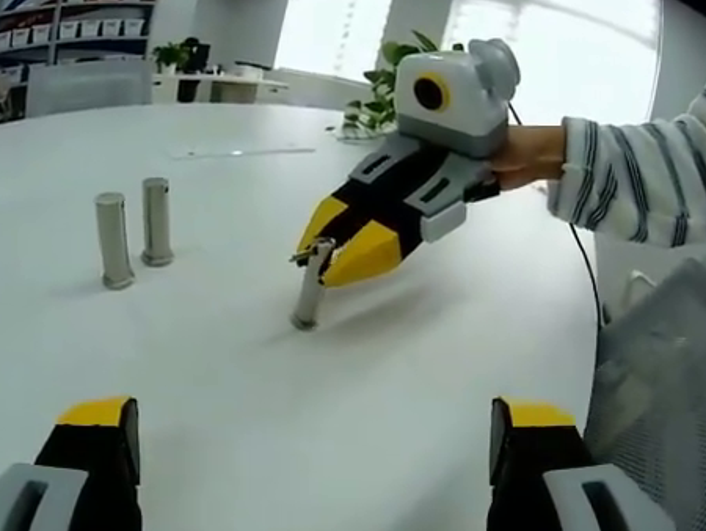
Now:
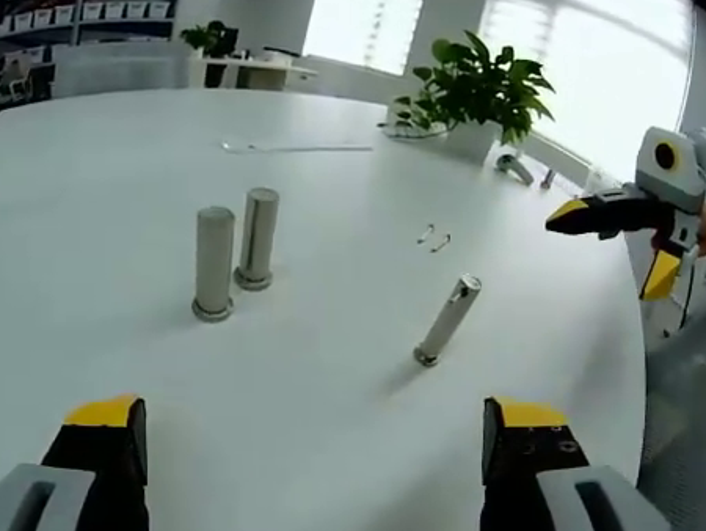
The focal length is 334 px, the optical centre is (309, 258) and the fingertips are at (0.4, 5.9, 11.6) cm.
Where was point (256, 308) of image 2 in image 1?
[154, 282]
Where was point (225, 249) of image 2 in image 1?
[119, 228]
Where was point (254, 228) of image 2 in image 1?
[150, 212]
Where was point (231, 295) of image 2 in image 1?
[133, 270]
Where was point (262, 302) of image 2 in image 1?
[161, 277]
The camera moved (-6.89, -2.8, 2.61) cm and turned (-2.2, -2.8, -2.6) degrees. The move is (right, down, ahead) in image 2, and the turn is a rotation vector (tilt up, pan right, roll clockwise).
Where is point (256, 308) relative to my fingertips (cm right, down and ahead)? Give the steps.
In image 1: (154, 282)
Lens distortion: too large to triangulate
Estimated depth ≈ 20.5 cm
Right of the camera = (x - centre x) * depth / focal length = (256 - 309) * 20.5 / 334 = -3.3 cm
Down from the camera = (y - centre y) * depth / focal length = (308 - 258) * 20.5 / 334 = 3.1 cm
Offset = (right, down, depth) - fingertips = (-3.3, 3.1, 20.5) - (0.4, 5.9, 11.6) = (-3.7, -2.8, 8.9) cm
Between the fingers? no
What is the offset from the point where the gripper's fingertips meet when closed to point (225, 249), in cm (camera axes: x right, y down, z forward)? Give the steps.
In image 1: (119, 228)
Lens distortion: too large to triangulate
Estimated depth ≈ 16.8 cm
Right of the camera = (x - centre x) * depth / focal length = (225 - 309) * 16.8 / 334 = -4.2 cm
Down from the camera = (y - centre y) * depth / focal length = (249 - 258) * 16.8 / 334 = -0.5 cm
Offset = (right, down, depth) - fingertips = (-4.2, -0.5, 16.8) - (0.4, 5.9, 11.6) = (-4.6, -6.4, 5.2) cm
Between the fingers? no
